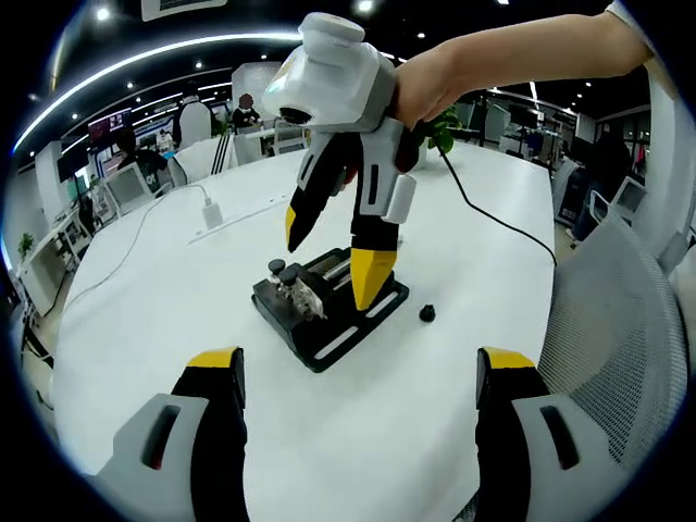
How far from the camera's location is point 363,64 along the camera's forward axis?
0.341 ft

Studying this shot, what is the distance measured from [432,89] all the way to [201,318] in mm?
342

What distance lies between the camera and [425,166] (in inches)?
31.95

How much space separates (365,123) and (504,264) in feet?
1.06

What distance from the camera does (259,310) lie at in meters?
0.25

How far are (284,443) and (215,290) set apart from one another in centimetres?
22.9

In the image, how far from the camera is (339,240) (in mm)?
384

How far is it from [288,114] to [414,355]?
0.763 feet

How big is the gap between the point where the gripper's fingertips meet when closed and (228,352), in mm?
71

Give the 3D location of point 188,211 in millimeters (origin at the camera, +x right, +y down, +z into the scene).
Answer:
(-487, -126, 533)

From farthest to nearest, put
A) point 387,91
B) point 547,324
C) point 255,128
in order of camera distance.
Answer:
point 255,128
point 547,324
point 387,91

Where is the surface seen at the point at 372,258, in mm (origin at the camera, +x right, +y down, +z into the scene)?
(11, 2, 155)

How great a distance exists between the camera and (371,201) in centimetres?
14.8

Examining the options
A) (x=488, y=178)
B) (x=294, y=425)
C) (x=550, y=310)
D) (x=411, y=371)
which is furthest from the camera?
(x=488, y=178)

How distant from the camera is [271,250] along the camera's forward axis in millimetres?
363

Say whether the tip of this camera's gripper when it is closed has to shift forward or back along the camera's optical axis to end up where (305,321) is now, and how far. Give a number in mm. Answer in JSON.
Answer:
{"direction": "forward", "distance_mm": 80}

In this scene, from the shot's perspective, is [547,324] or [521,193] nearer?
[547,324]

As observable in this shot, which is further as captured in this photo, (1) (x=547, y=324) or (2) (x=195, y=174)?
(2) (x=195, y=174)

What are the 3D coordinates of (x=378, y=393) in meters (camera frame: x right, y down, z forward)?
(0.020, 0.123, 0.178)

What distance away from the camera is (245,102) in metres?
3.30

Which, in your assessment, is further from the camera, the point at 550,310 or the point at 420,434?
the point at 550,310

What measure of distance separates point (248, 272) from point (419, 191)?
0.46 meters

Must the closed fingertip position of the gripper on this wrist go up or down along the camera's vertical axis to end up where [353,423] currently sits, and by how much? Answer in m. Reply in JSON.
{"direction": "down", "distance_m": 0.082}

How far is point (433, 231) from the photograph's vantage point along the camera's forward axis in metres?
0.41

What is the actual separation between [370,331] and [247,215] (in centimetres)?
39.5

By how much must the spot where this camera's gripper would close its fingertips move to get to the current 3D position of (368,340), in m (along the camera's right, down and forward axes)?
(0.009, 0.030, 0.111)

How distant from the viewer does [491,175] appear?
78.6 centimetres
